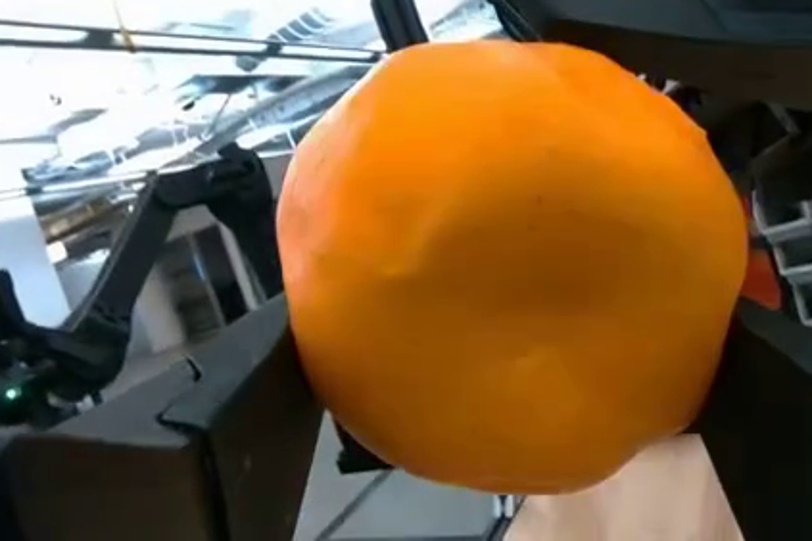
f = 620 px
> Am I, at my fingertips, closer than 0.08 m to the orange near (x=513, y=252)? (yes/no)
Yes
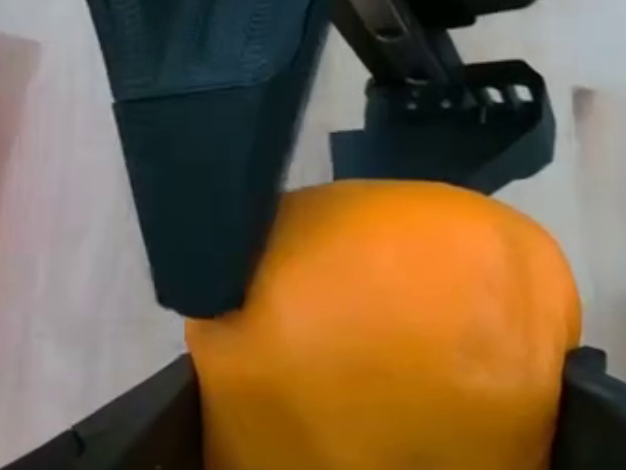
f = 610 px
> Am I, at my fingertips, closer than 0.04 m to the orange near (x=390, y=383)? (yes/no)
Yes
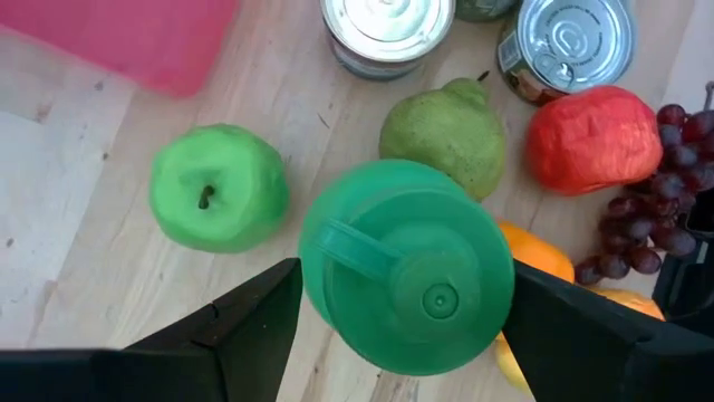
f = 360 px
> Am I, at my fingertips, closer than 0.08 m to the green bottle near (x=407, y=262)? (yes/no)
Yes
